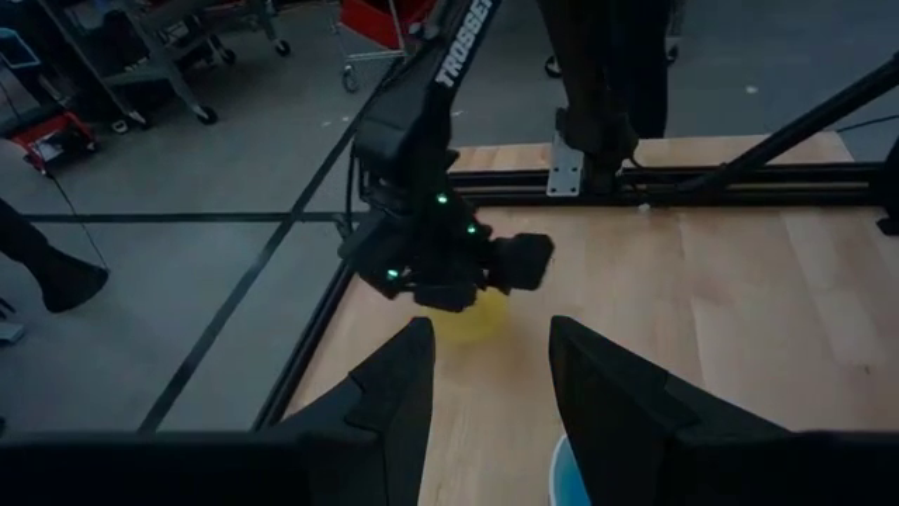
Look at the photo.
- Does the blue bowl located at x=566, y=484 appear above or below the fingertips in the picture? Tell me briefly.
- In the picture, the blue bowl located at x=566, y=484 is below the fingertips.
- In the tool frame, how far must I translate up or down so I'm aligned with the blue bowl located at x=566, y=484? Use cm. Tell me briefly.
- The gripper should go 23.0 centimeters down.
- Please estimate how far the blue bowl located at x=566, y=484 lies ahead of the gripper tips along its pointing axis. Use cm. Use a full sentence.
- Measured along the approach axis, the fingertips are short of the blue bowl located at x=566, y=484 by 17.3 centimeters.
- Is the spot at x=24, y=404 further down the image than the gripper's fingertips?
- Yes.
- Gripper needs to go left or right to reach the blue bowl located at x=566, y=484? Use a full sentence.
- Relative to the end effector, the blue bowl located at x=566, y=484 falls on the right.
